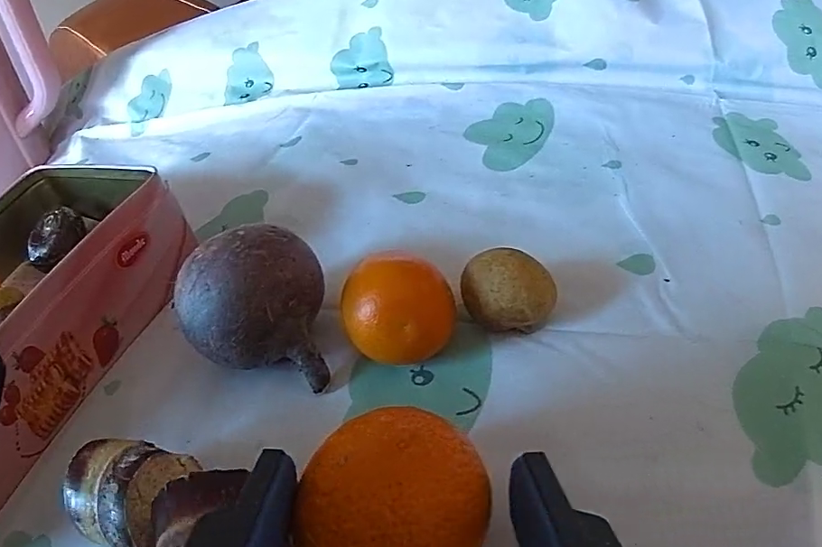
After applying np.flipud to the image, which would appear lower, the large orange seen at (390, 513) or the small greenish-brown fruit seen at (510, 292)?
The small greenish-brown fruit
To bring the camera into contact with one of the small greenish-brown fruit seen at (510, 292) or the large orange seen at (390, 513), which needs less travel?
The large orange
